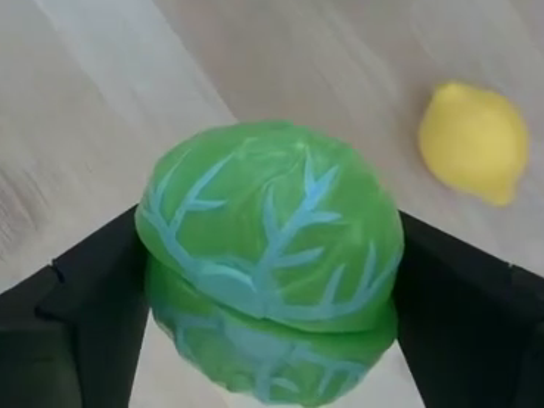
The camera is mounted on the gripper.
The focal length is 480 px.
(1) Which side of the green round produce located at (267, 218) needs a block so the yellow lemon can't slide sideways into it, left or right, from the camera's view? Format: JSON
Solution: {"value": "right"}
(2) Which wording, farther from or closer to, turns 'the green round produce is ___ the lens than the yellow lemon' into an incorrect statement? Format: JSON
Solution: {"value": "farther from"}
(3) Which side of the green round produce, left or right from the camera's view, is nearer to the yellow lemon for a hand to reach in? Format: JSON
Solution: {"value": "right"}
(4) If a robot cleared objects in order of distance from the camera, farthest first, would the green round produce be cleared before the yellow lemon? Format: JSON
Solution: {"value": "no"}
